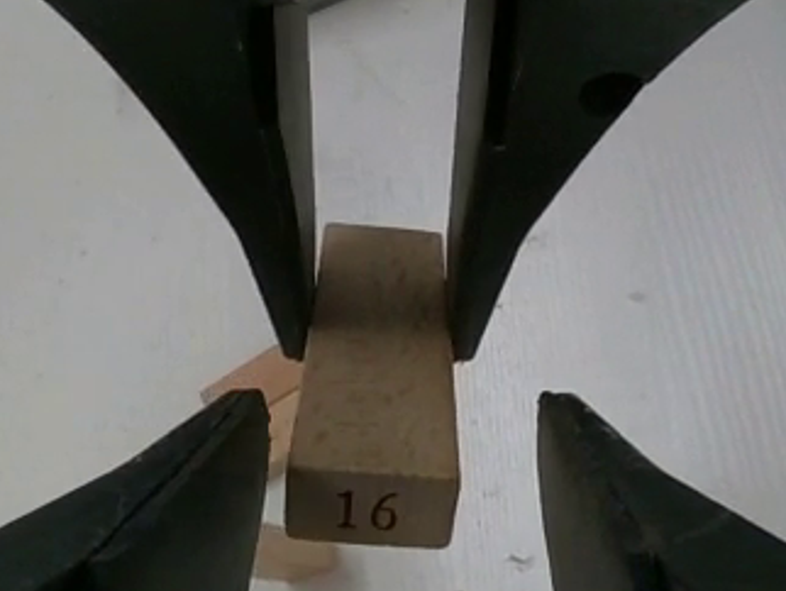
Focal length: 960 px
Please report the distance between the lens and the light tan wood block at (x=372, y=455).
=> 13.7cm
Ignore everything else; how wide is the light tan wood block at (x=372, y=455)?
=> 2.3cm
